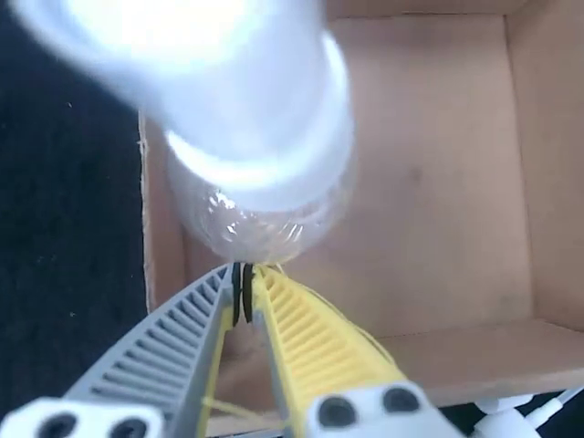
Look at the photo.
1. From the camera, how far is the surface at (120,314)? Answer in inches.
about 6.8 inches
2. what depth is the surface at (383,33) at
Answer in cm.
about 19.2 centimetres
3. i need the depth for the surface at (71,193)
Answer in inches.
about 6.9 inches
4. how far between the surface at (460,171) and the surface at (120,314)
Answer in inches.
about 6.4 inches
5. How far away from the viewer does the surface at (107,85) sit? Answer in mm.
about 181 millimetres
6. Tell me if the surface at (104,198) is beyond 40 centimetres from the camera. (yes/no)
no
